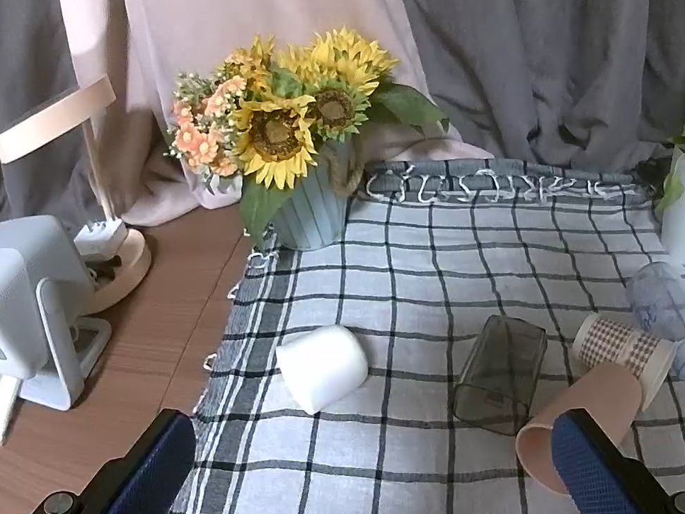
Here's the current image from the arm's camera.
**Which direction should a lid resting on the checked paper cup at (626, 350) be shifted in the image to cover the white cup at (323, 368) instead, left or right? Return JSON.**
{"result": "left"}

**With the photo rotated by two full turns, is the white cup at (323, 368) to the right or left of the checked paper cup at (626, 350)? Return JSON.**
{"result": "left"}

